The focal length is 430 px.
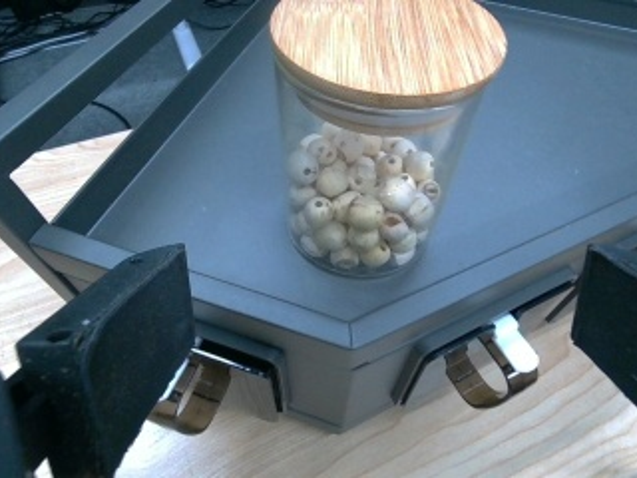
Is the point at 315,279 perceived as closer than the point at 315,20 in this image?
No

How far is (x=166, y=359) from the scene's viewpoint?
0.086 metres

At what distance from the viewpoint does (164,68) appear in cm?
166.1

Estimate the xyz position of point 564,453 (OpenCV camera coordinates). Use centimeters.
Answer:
(12.7, 11.1, 21.6)

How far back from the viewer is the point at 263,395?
164 mm

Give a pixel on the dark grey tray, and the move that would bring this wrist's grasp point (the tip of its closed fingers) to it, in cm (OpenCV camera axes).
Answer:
(562, 150), offset (10.1, -4.9, 8.8)

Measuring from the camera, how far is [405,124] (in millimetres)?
102

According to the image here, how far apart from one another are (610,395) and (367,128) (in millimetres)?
231

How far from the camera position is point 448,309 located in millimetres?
135

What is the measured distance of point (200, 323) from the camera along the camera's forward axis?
0.148 m

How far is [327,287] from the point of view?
15.4 centimetres

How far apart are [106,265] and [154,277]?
0.066 metres

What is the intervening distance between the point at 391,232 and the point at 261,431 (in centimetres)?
14.2

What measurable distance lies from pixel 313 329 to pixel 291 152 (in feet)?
0.173

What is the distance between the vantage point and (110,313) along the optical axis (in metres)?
0.068

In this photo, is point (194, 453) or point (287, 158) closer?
point (287, 158)

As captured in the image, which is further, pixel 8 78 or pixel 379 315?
pixel 8 78

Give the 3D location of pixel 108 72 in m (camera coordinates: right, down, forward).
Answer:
(-0.075, -0.059, 0.156)
